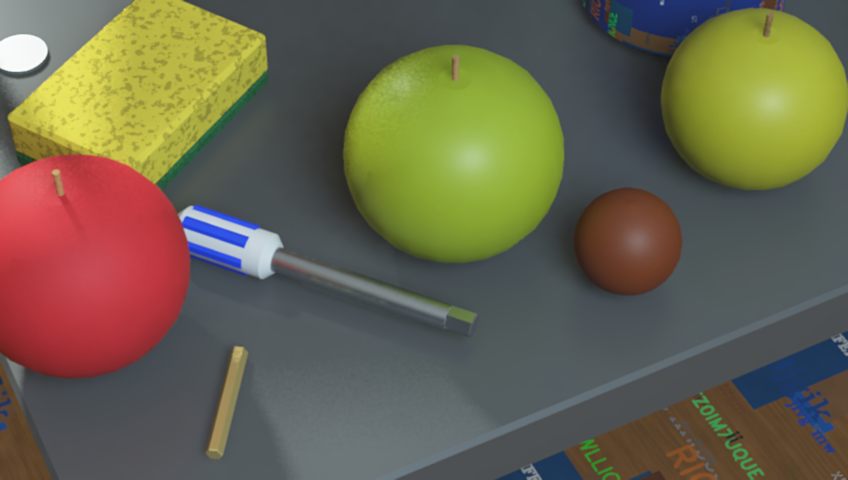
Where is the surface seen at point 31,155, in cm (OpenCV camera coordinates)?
(-15.4, -3.3, 69.6)

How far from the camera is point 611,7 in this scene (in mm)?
740

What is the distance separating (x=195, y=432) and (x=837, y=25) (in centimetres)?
33.7

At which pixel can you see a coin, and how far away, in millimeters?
[22, 54], 746 millimeters

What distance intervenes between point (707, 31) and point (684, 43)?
0.011 meters

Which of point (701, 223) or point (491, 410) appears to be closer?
point (491, 410)

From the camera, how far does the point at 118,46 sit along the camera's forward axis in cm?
71.4

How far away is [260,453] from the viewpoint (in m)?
0.611

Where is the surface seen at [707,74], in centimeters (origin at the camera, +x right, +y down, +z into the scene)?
(10.5, -6.2, 65.8)

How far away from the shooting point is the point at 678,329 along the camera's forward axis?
649mm

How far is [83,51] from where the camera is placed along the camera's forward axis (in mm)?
712

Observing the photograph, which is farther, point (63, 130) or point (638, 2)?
point (638, 2)

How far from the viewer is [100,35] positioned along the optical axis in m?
0.718

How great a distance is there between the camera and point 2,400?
1497 millimetres

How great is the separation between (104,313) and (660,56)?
0.282 metres

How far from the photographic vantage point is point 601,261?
2.089ft

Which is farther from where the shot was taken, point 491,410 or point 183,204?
point 183,204

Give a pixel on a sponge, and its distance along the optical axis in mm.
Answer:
(145, 90), 696 mm

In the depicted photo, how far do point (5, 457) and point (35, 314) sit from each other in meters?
0.913
